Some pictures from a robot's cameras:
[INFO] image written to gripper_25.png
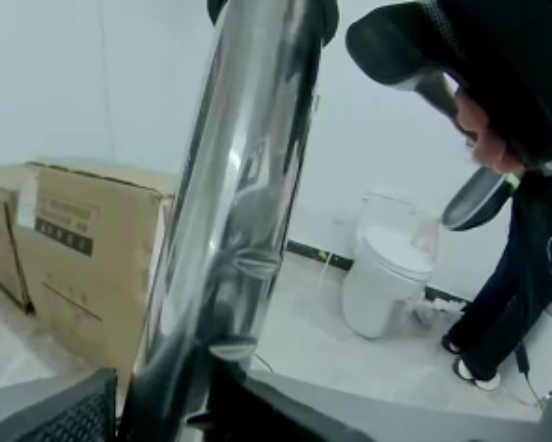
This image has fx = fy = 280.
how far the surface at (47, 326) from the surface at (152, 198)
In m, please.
0.73

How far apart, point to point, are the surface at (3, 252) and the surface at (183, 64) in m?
1.86

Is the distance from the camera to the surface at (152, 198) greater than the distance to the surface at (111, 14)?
nope

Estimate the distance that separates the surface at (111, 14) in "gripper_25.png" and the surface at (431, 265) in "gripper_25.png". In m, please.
2.16

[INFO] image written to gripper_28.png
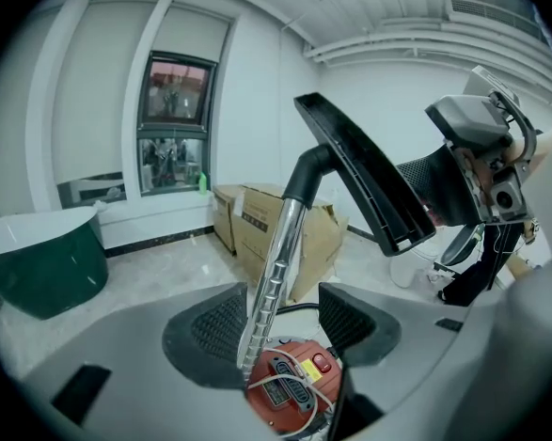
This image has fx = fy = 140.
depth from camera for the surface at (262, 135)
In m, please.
1.48

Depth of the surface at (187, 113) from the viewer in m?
1.14

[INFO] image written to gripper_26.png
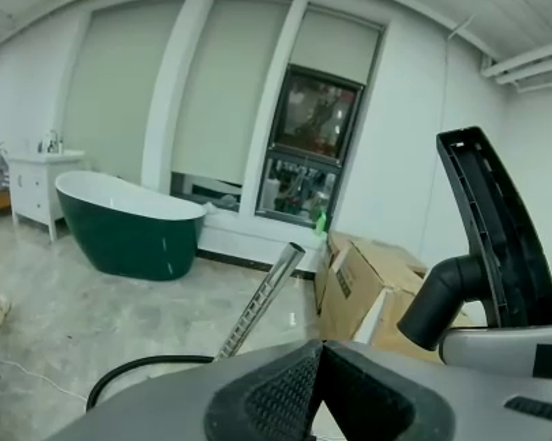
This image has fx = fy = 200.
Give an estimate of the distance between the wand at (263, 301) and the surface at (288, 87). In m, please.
1.98

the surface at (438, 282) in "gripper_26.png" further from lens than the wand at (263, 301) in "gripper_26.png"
nope

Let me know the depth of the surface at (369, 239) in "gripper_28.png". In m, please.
1.74

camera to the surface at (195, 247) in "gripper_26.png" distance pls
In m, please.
1.61

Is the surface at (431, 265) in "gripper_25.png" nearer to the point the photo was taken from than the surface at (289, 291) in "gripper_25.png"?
yep

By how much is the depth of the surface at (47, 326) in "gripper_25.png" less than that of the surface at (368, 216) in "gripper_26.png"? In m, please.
0.91

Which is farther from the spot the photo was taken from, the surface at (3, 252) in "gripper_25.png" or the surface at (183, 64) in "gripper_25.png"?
surface at (183, 64) in "gripper_25.png"

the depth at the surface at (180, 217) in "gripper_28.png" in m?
1.26

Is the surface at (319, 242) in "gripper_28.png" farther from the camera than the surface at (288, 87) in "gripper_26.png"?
nope

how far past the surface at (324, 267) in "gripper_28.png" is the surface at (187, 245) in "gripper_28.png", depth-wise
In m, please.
0.27

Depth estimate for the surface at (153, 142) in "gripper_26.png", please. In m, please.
1.73

